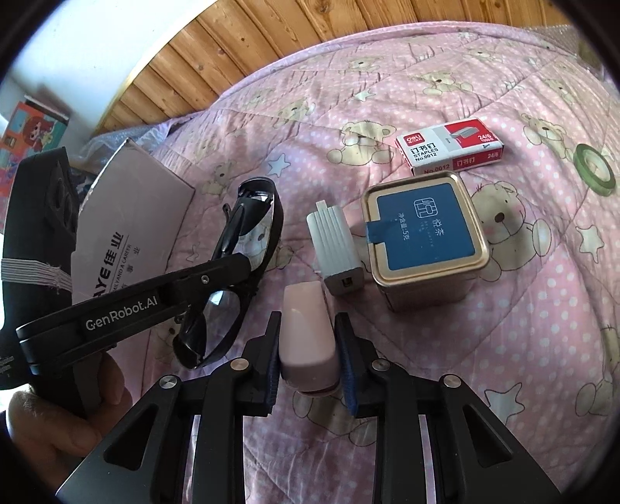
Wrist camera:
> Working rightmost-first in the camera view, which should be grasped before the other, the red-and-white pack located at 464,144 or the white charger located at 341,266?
the red-and-white pack
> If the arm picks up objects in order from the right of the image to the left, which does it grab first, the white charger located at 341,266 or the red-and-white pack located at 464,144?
the red-and-white pack
